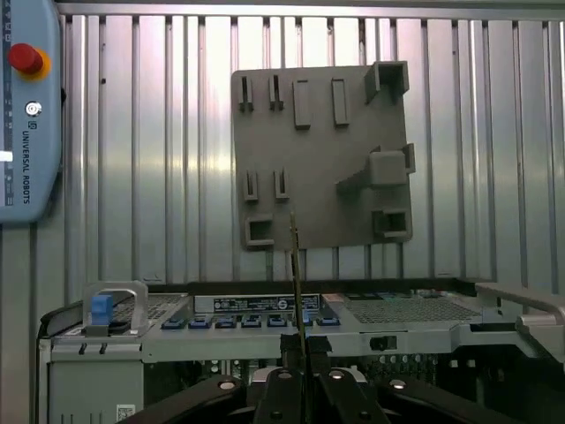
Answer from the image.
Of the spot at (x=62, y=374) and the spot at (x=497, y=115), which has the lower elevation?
spot at (x=497, y=115)

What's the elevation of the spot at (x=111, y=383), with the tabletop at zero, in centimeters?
16.3

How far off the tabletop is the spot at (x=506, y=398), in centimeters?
6.4

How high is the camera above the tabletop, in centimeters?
41.8

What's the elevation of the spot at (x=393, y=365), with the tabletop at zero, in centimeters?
1.7

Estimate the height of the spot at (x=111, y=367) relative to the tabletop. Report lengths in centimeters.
16.4

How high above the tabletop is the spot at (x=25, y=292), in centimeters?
0.0

